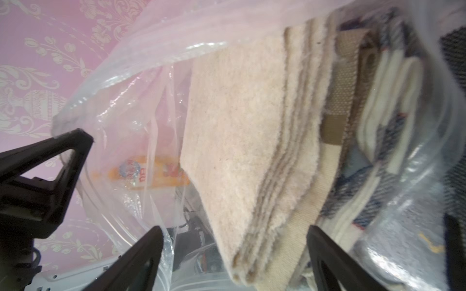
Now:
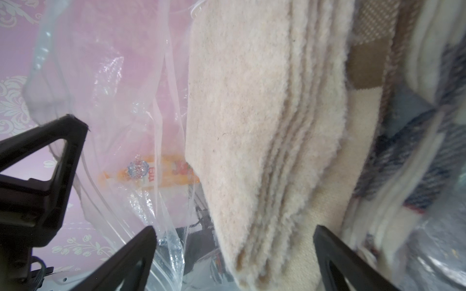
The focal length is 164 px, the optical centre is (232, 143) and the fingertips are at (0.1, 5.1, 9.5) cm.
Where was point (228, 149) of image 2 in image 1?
[230, 171]
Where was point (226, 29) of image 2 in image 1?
[234, 72]
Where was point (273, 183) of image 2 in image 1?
[264, 204]
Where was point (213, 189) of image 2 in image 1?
[212, 200]
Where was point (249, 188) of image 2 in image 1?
[247, 206]
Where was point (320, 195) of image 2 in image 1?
[297, 214]
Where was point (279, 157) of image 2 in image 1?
[270, 185]
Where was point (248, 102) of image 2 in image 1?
[248, 138]
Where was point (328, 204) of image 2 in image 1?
[302, 221]
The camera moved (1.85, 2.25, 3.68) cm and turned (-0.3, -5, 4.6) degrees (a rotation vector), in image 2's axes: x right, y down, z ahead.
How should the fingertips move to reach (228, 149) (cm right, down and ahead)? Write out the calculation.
In image 1: (230, 171)
Lens distortion: small, but non-square pixels can throw off triangulation
Depth ~ 14.4 cm
Right of the camera = (x - centre x) * depth / focal length = (228 - 232) * 14.4 / 164 = -0.4 cm
Down from the camera = (y - centre y) * depth / focal length = (149 - 143) * 14.4 / 164 = 0.5 cm
From the fingertips = (right, down, depth) - fingertips = (-0.4, 0.5, 14.4) - (0.1, 5.1, 9.5) = (-0.5, -4.6, 4.9) cm
Between the fingers? no
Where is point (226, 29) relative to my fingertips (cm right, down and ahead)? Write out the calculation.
In image 1: (234, 72)
Lens distortion: small
Without the rotation = (234, 72) rotated by (0.3, 5, -4.6) degrees = (243, 70)
Disparity in y = 70 - 29 = 41 px
Pixels from centre = 70 - 143 = -73 px
Depth = (focal length * move down - pixels from centre * move ahead) / disparity = (164 * 2.25 - (-73) * 3.68) / 41 = (369 - (-268.64)) / 41 = 637.64 / 41 = 15.6 cm
Right of the camera ~ -0.6 cm
Down from the camera ~ -10.1 cm
From the fingertips = (right, down, depth) - fingertips = (-0.6, -10.1, 15.6) - (0.1, 5.1, 9.5) = (-0.7, -15.2, 6.1) cm
Between the fingers? no
